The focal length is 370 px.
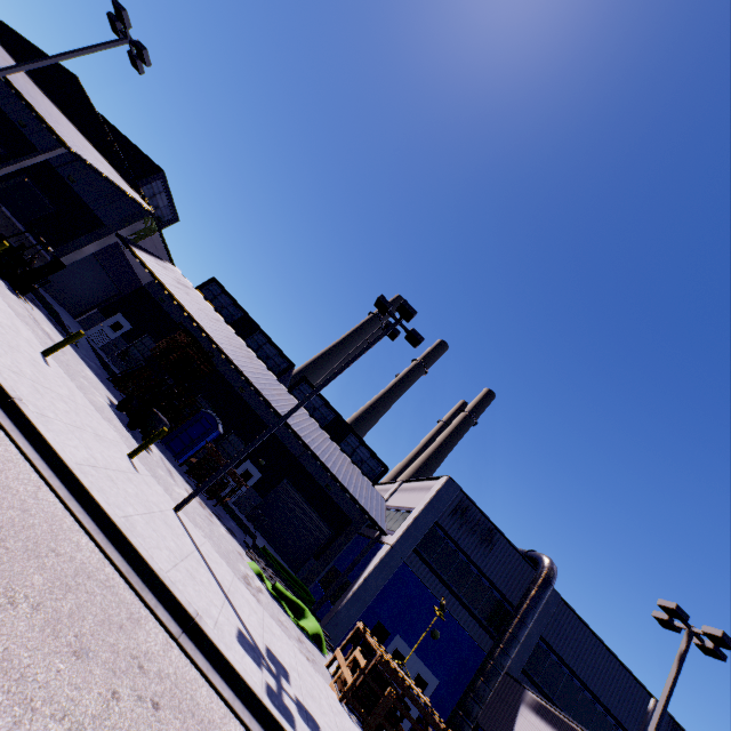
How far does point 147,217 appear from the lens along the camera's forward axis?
75.2 ft

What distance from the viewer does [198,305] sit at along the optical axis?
2500cm

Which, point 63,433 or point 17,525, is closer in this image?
point 17,525

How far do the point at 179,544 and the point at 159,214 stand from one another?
89.7 feet

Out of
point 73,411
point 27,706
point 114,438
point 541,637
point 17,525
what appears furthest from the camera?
point 541,637

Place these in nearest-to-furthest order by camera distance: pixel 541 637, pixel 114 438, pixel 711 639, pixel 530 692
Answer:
1. pixel 114 438
2. pixel 711 639
3. pixel 530 692
4. pixel 541 637

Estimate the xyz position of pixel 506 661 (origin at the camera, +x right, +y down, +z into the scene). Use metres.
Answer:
(6.77, 14.23, 17.55)

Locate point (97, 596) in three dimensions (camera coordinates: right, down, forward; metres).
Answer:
(-3.52, 3.04, 4.80)

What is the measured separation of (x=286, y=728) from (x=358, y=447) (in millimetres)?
25049

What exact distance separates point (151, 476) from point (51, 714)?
897 centimetres

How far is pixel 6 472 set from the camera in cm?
515

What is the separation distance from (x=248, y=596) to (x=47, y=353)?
9.24 m

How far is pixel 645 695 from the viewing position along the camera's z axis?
19.9 meters

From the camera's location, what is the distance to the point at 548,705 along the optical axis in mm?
15258

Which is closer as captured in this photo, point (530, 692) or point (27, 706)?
point (27, 706)

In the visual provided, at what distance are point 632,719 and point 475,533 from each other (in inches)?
482

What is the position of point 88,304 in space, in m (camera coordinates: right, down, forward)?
(-19.34, -4.27, 25.52)

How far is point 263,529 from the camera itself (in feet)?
80.7

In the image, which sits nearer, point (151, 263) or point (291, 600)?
point (291, 600)

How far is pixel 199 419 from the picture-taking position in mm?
20375

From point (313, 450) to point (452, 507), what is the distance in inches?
336

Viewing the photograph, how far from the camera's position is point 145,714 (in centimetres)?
396

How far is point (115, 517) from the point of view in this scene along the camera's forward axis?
6.36 m
